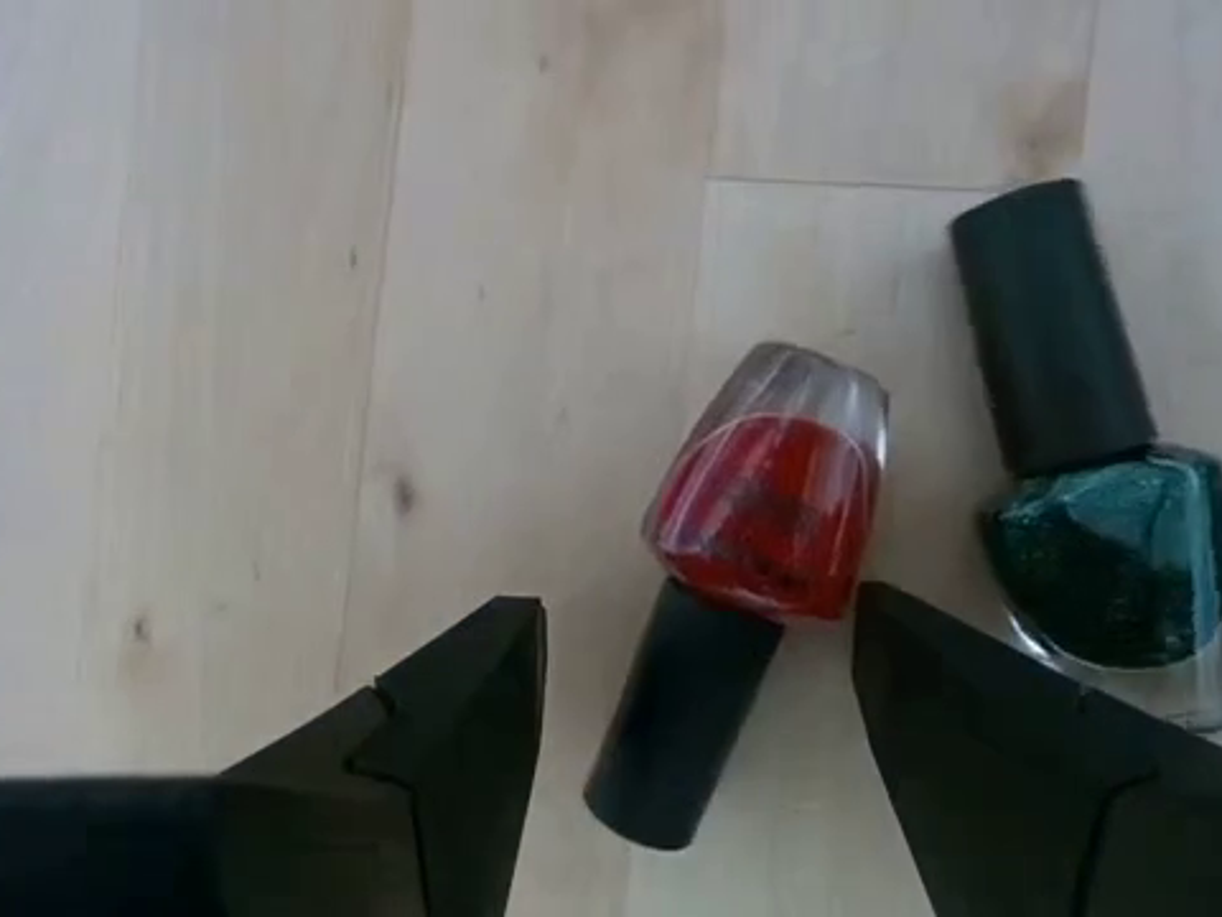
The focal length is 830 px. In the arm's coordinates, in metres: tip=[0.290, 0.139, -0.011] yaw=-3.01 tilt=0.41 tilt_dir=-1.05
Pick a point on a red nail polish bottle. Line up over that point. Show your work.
Red nail polish bottle: at (759, 513)
Spot straight below the gripper: (699, 609)
Error right in the picture ≈ 0.008 m
Error up in the picture ≈ 0.013 m
Picture right, in the arm's axes = (cos(yaw), sin(yaw)) = (cos(-3.01), sin(-3.01)) = (-0.991, -0.131)
Picture up, in the arm's axes = (-sin(yaw), cos(yaw)) = (0.131, -0.991)
Move = error right * picture right + error up * picture up = 0.008 * (-0.991, -0.131) + 0.013 * (0.131, -0.991) = (-0.006, -0.014) m
Goal = tip + move = (0.290, 0.139) + (-0.006, -0.014) = (0.284, 0.125) m
Distance to move = sqrt((-0.006)^2 + (-0.014)^2) = 0.015 m
Lined up before moving (within 0.02 m)? 0.015 < 0.02, so yes
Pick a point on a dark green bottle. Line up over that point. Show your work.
Dark green bottle: at (1111, 546)
Spot straight below the gripper: (699, 609)
Error right in the picture ≈ 0.046 m
Error up in the picture ≈ 0.010 m
Picture right, in the arm's axes = (cos(yaw), sin(yaw)) = (cos(-3.01), sin(-3.01)) = (-0.991, -0.131)
Picture up, in the arm's axes = (-sin(yaw), cos(yaw)) = (0.131, -0.991)
Move = error right * picture right + error up * picture up = 0.046 * (-0.991, -0.131) + 0.010 * (0.131, -0.991) = (-0.044, -0.016) m
Goal = tip + move = (0.290, 0.139) + (-0.044, -0.016) = (0.246, 0.123) m
Distance to move = sqrt((-0.044)^2 + (-0.016)^2) = 0.047 m
Lined up before moving (within 0.02 m)? 0.047 >= 0.02, so no
